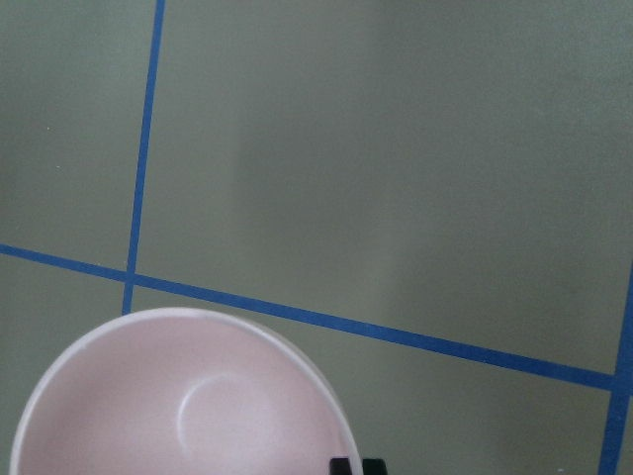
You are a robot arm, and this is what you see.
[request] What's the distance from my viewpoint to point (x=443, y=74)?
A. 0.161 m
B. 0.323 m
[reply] B. 0.323 m
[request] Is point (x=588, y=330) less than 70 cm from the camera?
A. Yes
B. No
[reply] A. Yes
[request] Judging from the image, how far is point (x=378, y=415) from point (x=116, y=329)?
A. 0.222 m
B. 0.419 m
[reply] A. 0.222 m
